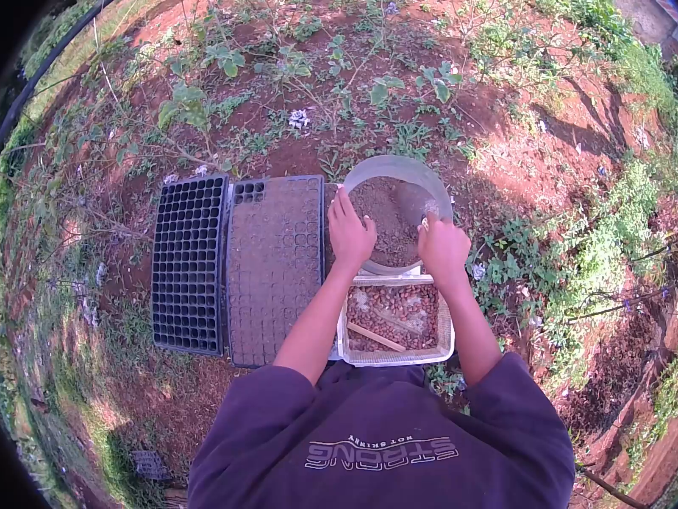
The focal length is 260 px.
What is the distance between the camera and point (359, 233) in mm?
488

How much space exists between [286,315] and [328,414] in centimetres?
39.1

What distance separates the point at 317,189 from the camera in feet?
2.285

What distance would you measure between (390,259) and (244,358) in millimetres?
469

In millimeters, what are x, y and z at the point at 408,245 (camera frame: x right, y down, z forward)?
(164, -20, 597)

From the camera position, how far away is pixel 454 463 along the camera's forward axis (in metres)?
0.166

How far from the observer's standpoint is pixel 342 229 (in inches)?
19.32

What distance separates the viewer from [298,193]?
0.699 meters

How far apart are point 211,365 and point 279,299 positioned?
118.7cm

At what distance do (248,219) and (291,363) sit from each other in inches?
18.67

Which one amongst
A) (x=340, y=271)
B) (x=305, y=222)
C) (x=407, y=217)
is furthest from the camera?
(x=305, y=222)

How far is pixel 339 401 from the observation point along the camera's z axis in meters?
0.313

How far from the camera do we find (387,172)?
57.6 centimetres

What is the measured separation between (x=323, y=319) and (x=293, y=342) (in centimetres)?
6.1

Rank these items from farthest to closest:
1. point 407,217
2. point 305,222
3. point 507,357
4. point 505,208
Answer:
point 505,208 → point 305,222 → point 407,217 → point 507,357

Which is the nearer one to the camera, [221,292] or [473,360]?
[473,360]

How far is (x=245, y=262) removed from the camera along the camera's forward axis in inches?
26.74

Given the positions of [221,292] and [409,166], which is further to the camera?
[221,292]

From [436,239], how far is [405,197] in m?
0.228

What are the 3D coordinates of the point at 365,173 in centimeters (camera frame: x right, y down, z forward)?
(5.8, -18.2, 56.4)

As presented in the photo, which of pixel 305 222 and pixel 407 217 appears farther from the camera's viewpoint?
pixel 305 222

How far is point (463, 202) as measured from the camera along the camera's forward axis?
1482 mm

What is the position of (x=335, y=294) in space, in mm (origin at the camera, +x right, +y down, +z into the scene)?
(-6, 65, 421)
